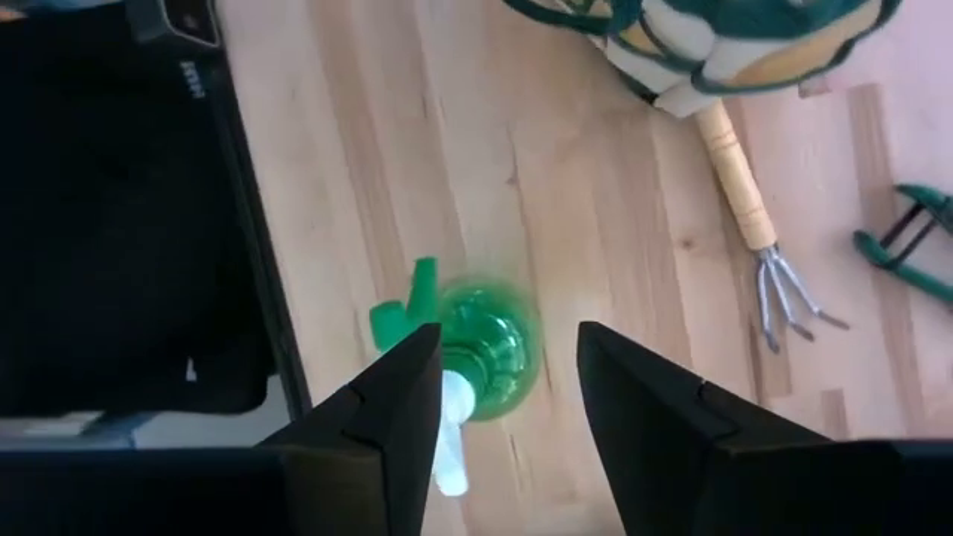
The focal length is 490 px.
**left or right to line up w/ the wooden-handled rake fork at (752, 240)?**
right

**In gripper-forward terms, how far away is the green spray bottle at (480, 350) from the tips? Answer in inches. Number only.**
4.8

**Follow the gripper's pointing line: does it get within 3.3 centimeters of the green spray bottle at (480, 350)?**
no

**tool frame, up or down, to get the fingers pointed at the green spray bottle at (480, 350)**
down

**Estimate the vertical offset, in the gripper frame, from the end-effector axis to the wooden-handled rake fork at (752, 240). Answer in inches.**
down 1.4

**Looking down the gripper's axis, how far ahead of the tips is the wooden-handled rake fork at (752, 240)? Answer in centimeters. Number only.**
19.3

